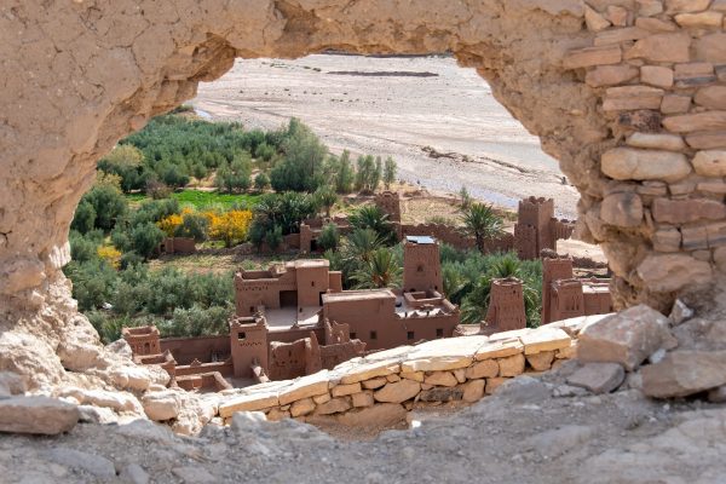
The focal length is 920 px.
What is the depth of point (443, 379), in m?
6.48
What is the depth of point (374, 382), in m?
6.58
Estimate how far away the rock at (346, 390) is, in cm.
662.1
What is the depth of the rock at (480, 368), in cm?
644.1
